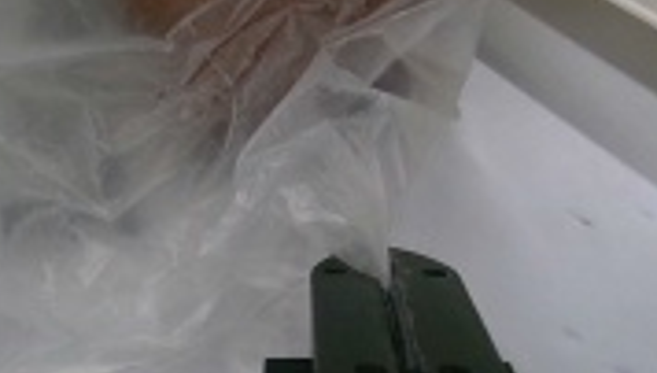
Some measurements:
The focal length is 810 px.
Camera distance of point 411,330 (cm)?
8.6

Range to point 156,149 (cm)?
14.7

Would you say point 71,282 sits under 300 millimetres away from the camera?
Yep.

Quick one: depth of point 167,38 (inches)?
6.2

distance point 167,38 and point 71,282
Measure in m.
0.052

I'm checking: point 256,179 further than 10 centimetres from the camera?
Yep.

